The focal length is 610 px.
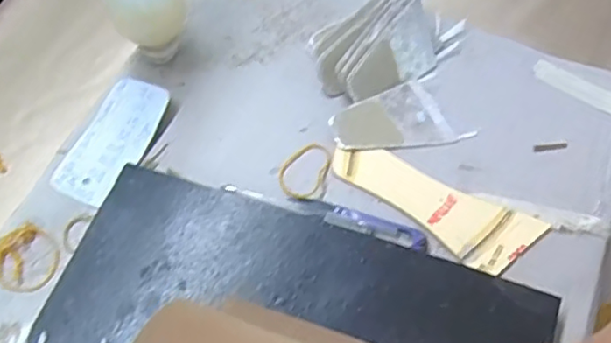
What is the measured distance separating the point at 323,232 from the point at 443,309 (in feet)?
0.297

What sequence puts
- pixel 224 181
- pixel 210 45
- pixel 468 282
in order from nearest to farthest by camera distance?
1. pixel 468 282
2. pixel 224 181
3. pixel 210 45

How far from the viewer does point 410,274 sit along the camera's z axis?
1.292ft

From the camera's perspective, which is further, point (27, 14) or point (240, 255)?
point (27, 14)

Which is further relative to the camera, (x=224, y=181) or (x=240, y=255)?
(x=224, y=181)

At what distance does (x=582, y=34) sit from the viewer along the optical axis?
523mm

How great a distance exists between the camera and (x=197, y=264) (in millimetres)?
397

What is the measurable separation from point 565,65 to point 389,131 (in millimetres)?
158

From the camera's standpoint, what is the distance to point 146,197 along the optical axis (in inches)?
16.45

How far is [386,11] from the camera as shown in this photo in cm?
47.7

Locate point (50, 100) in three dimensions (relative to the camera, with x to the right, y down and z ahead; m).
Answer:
(-0.203, -0.057, 0.486)

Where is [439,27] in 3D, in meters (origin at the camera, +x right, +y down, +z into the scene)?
(0.112, -0.120, 0.511)

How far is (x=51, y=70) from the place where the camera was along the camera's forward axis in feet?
1.631

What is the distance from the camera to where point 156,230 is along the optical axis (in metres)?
0.407

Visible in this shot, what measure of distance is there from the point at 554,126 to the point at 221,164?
25.5cm

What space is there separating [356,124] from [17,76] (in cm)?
27.6

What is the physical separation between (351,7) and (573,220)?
24.7 centimetres

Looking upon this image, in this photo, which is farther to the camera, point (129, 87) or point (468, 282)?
point (129, 87)

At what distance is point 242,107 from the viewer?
1.579ft

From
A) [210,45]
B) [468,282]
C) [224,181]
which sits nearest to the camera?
[468,282]

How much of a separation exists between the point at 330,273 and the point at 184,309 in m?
0.133

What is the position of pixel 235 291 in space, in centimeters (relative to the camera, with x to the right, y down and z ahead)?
(-4.4, 7.6, 38.8)

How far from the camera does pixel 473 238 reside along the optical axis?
0.426 m
